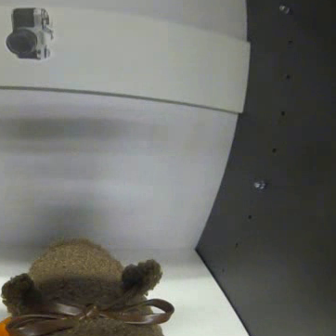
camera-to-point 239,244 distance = 9.7 inches
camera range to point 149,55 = 8.6 inches
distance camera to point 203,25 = 8.9 inches
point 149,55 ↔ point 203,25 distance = 2.4 inches
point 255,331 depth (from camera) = 7.7 inches
